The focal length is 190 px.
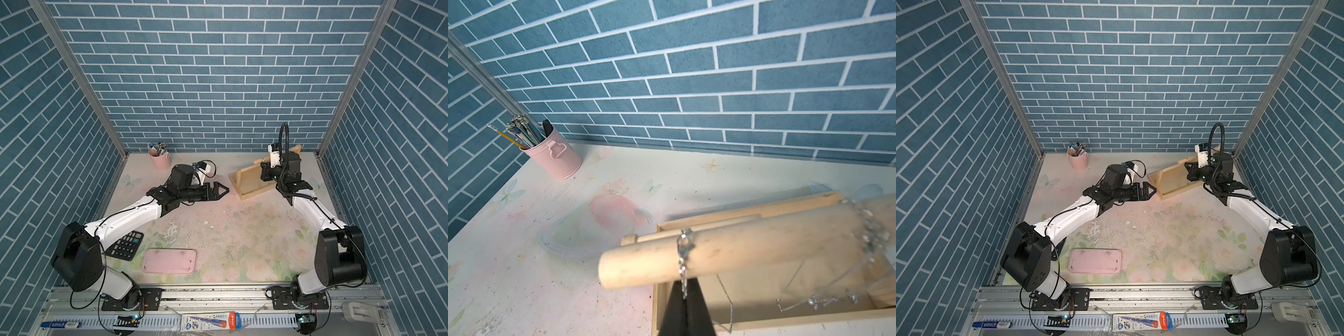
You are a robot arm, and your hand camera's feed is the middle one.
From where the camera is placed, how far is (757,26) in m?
0.274

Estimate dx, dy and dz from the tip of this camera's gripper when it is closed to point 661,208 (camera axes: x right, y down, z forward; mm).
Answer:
(-26, 30, 311)

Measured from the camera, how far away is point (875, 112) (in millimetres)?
289

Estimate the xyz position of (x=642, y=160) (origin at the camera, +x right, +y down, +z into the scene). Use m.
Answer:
(-0.076, -0.016, 0.514)

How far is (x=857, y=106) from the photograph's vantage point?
0.961 ft

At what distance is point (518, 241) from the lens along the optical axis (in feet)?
1.528

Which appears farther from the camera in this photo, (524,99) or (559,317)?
(524,99)

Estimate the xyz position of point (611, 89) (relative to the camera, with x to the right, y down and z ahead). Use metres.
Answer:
(-0.145, -0.177, 0.471)

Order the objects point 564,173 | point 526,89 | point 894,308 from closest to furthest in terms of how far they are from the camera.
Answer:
point 894,308
point 564,173
point 526,89

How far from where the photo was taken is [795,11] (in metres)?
0.247

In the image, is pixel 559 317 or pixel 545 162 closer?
pixel 559 317

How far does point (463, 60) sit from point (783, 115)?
2.762 feet

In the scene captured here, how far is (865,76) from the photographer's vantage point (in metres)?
0.264

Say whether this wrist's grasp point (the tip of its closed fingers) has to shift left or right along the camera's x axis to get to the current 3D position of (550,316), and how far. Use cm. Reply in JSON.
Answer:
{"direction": "left", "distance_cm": 21.8}

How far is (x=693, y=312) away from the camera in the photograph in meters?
0.067

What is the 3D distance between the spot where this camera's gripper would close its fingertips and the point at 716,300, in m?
0.234

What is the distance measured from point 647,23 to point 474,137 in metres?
0.644

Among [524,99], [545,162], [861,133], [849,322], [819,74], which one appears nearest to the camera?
[849,322]

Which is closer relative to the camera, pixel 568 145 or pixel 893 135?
pixel 893 135

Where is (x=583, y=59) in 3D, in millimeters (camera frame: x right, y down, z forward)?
(-195, -225, 438)

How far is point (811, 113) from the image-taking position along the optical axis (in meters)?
0.330

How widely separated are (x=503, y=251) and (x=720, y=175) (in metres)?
0.533

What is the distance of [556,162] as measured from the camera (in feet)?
1.715

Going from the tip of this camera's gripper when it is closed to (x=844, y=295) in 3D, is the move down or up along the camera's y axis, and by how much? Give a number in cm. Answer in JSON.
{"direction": "down", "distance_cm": 10.5}

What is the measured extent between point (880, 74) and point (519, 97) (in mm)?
895

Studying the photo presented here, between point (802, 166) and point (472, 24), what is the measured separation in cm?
80.9

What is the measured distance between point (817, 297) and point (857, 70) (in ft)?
1.004
